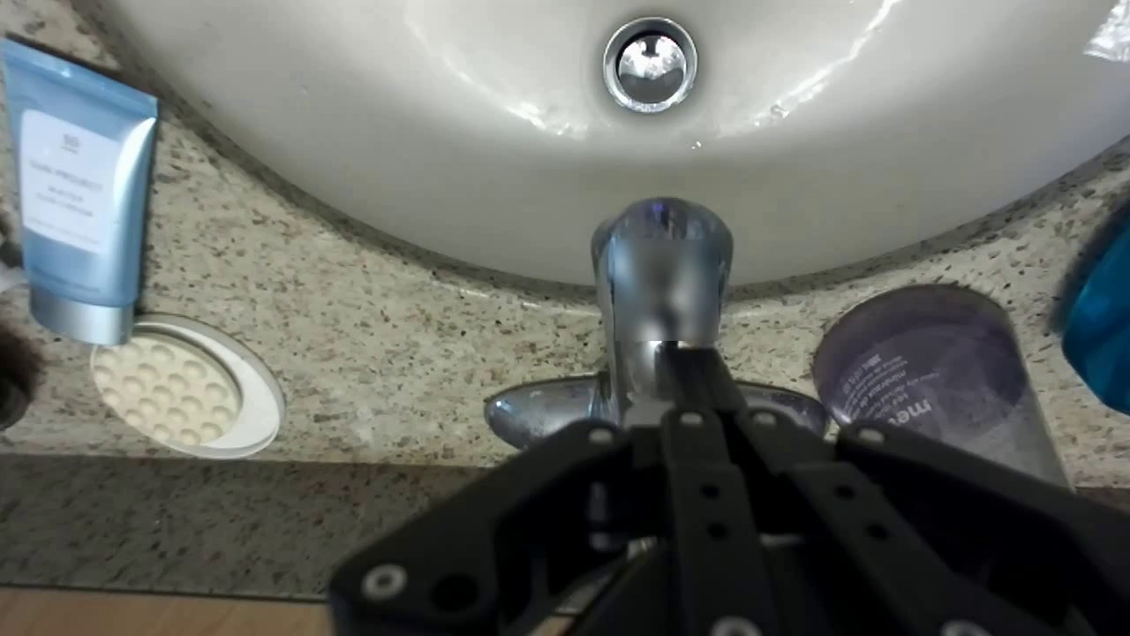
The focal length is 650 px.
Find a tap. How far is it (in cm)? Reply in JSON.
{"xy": [660, 246], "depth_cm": 18.7}
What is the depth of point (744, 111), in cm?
25.6
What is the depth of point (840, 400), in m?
0.266
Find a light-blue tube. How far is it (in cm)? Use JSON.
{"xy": [84, 117], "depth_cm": 23.3}
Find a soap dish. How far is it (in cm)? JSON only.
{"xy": [182, 381], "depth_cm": 31.0}
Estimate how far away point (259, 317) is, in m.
0.297
